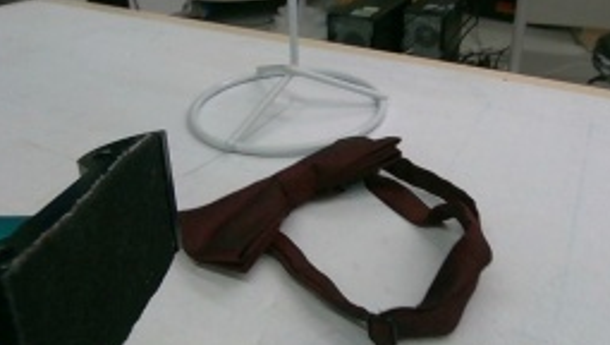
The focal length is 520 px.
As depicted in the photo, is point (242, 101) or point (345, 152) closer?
point (345, 152)

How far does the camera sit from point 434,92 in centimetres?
38.8

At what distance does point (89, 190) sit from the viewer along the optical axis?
0.227 feet

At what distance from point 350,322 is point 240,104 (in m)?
0.216

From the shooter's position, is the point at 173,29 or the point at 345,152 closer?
the point at 345,152

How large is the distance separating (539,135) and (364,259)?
165 mm

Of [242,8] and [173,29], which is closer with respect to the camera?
[173,29]

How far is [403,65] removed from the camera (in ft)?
1.446

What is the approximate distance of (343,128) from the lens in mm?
346

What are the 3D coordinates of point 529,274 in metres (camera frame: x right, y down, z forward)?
(0.098, 0.044, 0.221)

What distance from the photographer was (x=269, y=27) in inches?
103.64

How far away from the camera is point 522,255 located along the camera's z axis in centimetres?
23.1

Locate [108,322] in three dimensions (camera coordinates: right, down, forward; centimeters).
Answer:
(-2.5, 1.9, 7.2)

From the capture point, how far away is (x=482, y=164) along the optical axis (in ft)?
0.979

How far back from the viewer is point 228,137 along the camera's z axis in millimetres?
340

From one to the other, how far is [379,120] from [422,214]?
106 millimetres

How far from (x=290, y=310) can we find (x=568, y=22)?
1.811 metres

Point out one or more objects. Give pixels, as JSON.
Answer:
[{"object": "bow tie", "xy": [338, 226]}]
